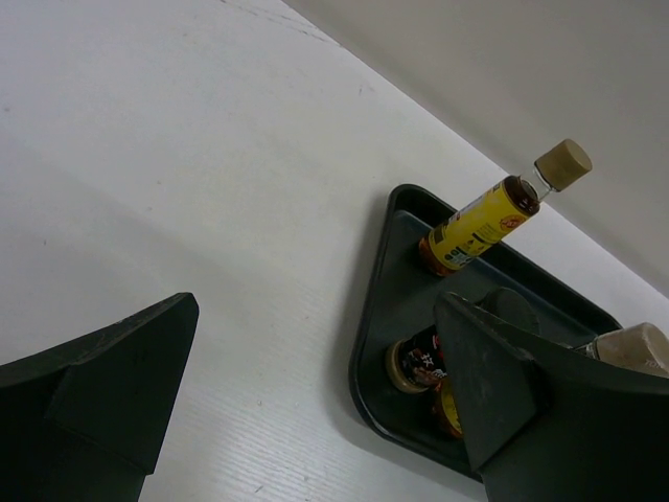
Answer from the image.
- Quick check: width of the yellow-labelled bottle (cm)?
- 4cm
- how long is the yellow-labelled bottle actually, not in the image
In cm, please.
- 15cm
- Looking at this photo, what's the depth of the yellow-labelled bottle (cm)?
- 32cm
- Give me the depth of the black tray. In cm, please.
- 35cm
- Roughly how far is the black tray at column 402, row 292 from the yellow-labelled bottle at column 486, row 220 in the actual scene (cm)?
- 9cm
